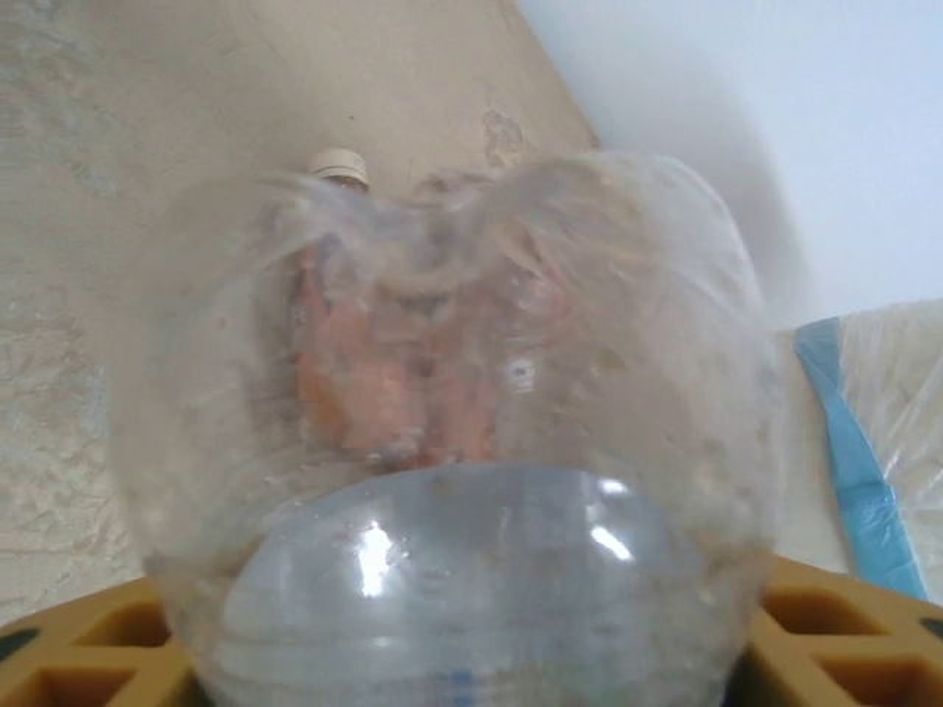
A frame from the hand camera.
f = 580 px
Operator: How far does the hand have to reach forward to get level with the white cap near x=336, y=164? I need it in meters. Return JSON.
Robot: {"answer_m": 0.251}
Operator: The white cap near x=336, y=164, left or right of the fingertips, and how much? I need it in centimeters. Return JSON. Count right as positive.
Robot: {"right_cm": -7.2}
